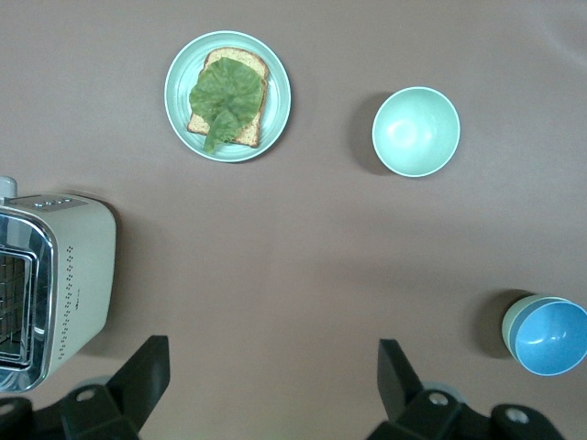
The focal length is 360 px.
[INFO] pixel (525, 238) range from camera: 0.628 metres
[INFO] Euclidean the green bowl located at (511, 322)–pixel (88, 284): 0.689 metres
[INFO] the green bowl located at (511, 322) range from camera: 0.603 metres
